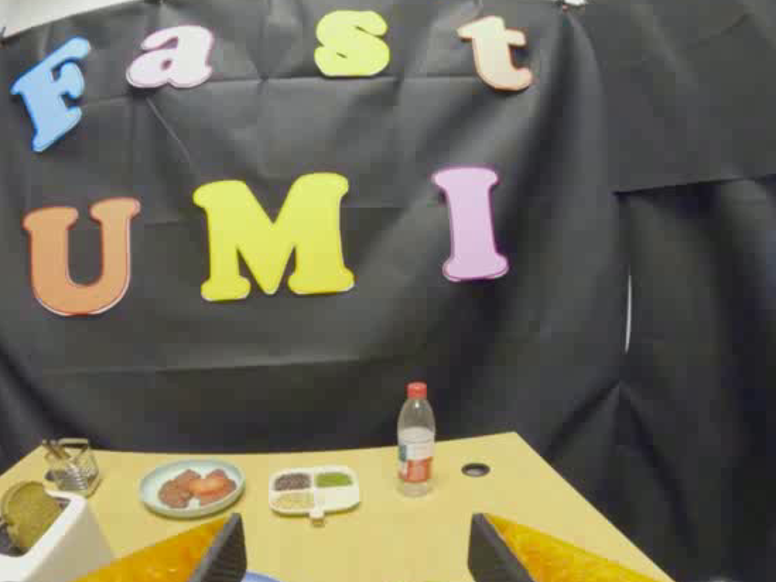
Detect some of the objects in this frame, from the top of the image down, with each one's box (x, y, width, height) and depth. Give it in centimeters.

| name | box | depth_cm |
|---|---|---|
| yellow letter | [314, 10, 76, 66] | 98.2 |
| orange letter | [458, 16, 75, 76] | 101.2 |
| yellow letter | [194, 172, 161, 129] | 102.5 |
| orange letter | [23, 198, 117, 118] | 92.6 |
| plastic bottle | [397, 381, 38, 116] | 72.5 |
| white divided tray | [266, 465, 96, 52] | 75.2 |

